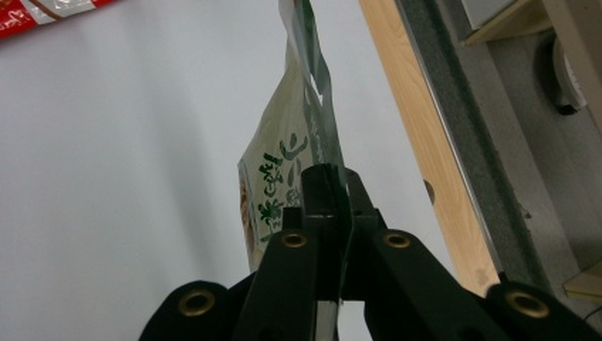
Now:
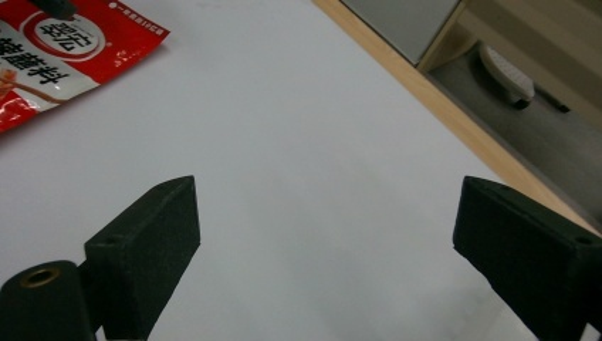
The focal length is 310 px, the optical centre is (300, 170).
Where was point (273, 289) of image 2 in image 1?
[186, 224]
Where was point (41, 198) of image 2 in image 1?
[30, 102]
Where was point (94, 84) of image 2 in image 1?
[90, 6]
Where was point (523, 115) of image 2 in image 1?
[562, 122]
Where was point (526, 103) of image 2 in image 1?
[573, 110]
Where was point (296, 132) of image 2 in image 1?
[258, 100]
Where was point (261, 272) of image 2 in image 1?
[182, 209]
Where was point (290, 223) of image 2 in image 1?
[220, 179]
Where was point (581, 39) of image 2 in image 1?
out of view
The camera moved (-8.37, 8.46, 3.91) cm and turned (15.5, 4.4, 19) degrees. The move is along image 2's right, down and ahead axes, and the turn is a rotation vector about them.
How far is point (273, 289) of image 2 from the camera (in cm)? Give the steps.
Match in image 1: (186, 224)
Lens distortion: small
With the camera's turn undone = (186, 224) rotated by (-15.5, -4.4, -19) degrees = (187, 364)
Parallax in x = 187 − 273 = -86 px
Pixels from centre = 187 − 300 = -113 px
Depth = (focal length × move right − pixels from centre × move ahead) / parallax = (310 × (-8.37) − (-113) × 3.91) / (-86) = (-2594.7 − (-441.83)) / (-86) = -2152.87 / (-86) = 25.0 cm
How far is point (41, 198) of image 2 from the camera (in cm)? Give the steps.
Match in image 1: (30, 102)
Lens distortion: small
With the camera's turn undone = (30, 102) rotated by (-15.5, -4.4, -19) degrees = (-14, 288)
Parallax in y = 288 − 198 = 90 px
Pixels from centre = 288 − 170 = 118 px
Depth = (focal length × move down − pixels from centre × move ahead) / parallax = (310 × 8.46 − 118 × 3.91) / 90 = (2622.6 − 461.38) / 90 = 2161.22 / 90 = 24.0 cm
